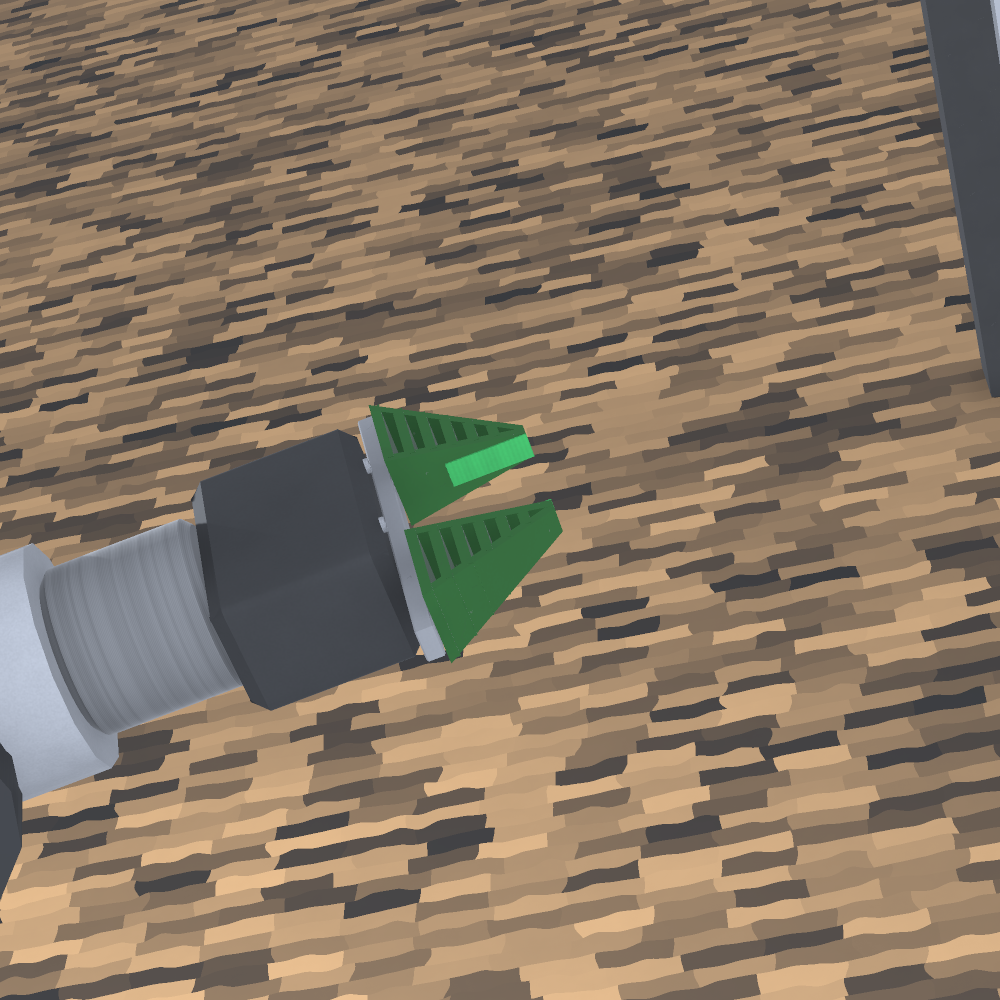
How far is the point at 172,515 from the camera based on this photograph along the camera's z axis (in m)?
2.862

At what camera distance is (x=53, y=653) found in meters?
0.740

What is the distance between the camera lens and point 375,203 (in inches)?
134.02

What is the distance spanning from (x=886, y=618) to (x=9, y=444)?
125.8 cm

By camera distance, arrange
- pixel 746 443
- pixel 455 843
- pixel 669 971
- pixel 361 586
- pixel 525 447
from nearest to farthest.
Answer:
pixel 361 586 < pixel 525 447 < pixel 669 971 < pixel 455 843 < pixel 746 443

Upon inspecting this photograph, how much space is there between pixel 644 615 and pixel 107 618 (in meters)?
1.758

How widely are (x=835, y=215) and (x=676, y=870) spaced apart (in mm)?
1154

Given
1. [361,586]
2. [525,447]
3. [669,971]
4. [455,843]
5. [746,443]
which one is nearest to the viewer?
[361,586]

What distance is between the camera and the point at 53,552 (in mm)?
2862

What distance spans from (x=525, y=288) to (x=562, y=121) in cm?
46.5

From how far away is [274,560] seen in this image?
2.406ft

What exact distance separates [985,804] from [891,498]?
0.484m

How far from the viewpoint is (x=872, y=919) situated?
204.9cm

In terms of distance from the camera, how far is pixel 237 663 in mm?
736

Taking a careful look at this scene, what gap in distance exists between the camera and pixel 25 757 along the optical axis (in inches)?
29.03

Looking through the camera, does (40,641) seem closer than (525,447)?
Yes

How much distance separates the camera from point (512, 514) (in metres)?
0.739

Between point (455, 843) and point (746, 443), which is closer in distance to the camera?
point (455, 843)

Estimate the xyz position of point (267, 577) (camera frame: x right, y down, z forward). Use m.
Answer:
(-0.070, 0.023, 0.728)

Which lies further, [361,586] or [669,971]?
[669,971]

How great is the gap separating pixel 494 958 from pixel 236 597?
57.12 inches

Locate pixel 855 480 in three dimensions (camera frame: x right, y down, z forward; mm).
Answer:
(377, -21, 2572)

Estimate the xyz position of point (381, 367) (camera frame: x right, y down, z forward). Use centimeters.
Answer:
(-14.8, -16.5, 302.3)
